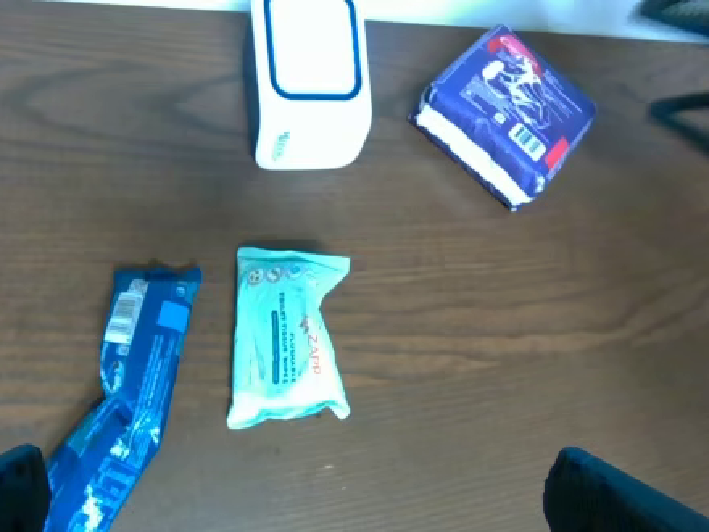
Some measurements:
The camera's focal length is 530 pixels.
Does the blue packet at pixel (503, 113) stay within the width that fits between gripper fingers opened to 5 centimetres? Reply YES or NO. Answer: NO
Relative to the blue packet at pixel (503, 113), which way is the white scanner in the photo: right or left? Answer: left
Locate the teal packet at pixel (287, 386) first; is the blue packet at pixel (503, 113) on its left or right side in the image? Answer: right
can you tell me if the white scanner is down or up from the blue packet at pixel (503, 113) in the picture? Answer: up
